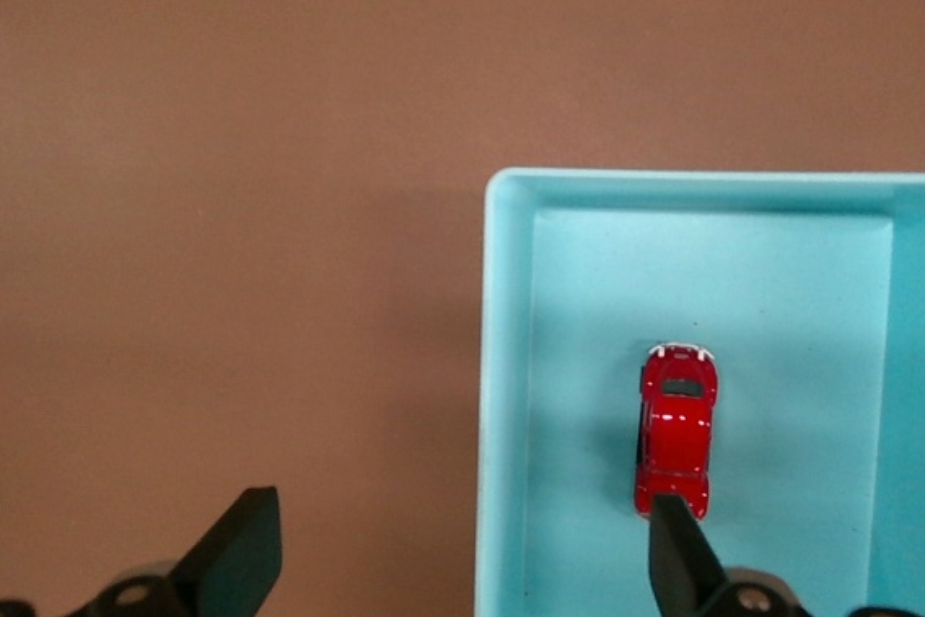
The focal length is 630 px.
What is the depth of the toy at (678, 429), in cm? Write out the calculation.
Real size: about 4.1 cm
Endpoints: (639, 427), (711, 431)
Size in pixels = sqrt((711 - 639)^2 + (431 - 427)^2) = 72 px
Distance from the camera = focal length * real size / size in pixels = 630 * 4.1 / 72 = 35.9 cm
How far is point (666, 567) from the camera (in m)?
0.13
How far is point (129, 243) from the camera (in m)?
0.46
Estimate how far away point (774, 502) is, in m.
0.40
